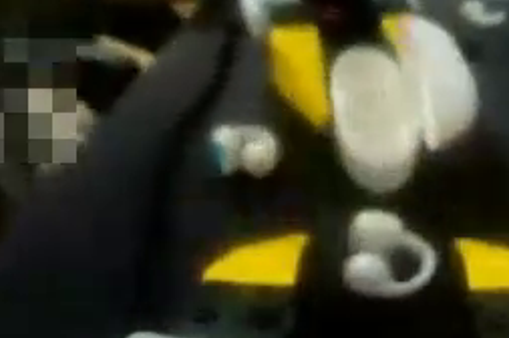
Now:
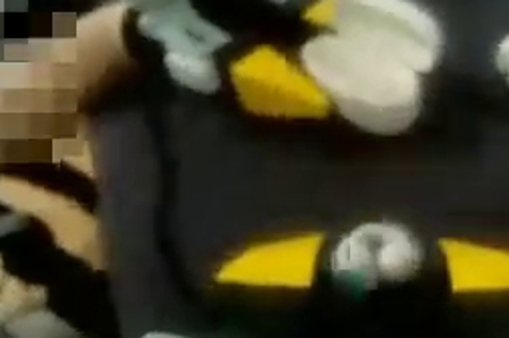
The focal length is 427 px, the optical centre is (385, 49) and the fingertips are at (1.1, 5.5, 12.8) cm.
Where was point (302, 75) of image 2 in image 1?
[323, 75]
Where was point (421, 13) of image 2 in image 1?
[471, 83]
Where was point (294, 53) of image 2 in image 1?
[333, 50]
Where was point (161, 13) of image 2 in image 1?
out of view
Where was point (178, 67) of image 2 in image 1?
[242, 0]
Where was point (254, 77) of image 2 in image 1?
[282, 49]
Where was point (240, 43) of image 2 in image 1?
[300, 11]
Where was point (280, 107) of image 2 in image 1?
[291, 92]
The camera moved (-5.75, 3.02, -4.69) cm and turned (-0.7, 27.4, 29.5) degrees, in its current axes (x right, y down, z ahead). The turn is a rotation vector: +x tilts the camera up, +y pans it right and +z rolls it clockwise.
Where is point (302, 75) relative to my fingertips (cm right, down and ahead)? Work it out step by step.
Match in image 1: (323, 75)
Lens distortion: small
Corrected for the turn = (323, 75) rotated by (0.7, -27.4, -29.5) degrees = (116, 166)
Shift in x = 116 - 302 = -186 px
Pixels from centre = 116 - 385 = -269 px
Depth = (focal length * move right - pixels from centre * move ahead) / shift = (427 * (-5.75) - (-269) * (-4.69)) / (-186) = (-2455.25 - 1261.61) / (-186) = -3716.86 / (-186) = 20.0 cm
Right of the camera = (x - centre x) * depth / focal length = (302 - 385) * 20.0 / 427 = -3.9 cm
Down from the camera = (y - centre y) * depth / focal length = (75 - 49) * 20.0 / 427 = 1.2 cm
From the fingertips = (right, down, depth) - fingertips = (-3.9, 1.2, 20.0) - (1.1, 5.5, 12.8) = (-5.0, -4.3, 7.2) cm
Would closing now pinch that exact spot? no
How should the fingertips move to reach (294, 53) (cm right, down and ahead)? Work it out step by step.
Match in image 1: (333, 50)
Lens distortion: small
Corrected for the turn = (333, 50) rotated by (0.7, -27.4, -29.5) degrees = (112, 134)
Shift in x = 112 - 294 = -182 px
Pixels from centre = 112 - 385 = -273 px
Depth = (focal length * move right - pixels from centre * move ahead) / shift = (427 * (-5.75) - (-273) * (-4.69)) / (-182) = (-2455.25 - 1280.37) / (-182) = -3735.62 / (-182) = 20.5 cm
Right of the camera = (x - centre x) * depth / focal length = (294 - 385) * 20.5 / 427 = -4.4 cm
Down from the camera = (y - centre y) * depth / focal length = (53 - 49) * 20.5 / 427 = 0.2 cm
From the fingertips = (right, down, depth) - fingertips = (-4.4, 0.2, 20.5) - (1.1, 5.5, 12.8) = (-5.5, -5.3, 7.7) cm
Would closing now pinch that exact spot? no
